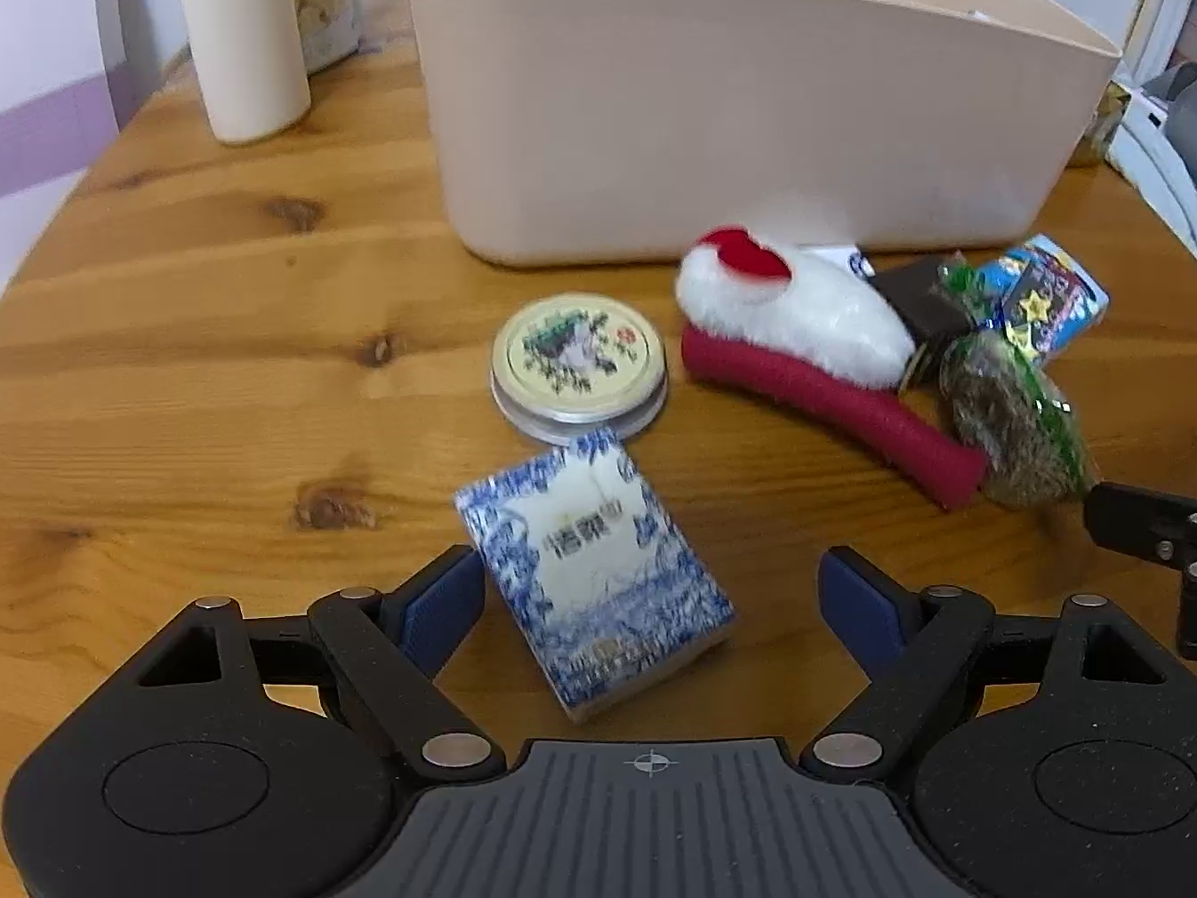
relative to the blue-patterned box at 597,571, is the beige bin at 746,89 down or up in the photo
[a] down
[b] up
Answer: [b] up
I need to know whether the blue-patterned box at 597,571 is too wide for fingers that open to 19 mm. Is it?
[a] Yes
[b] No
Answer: [a] Yes
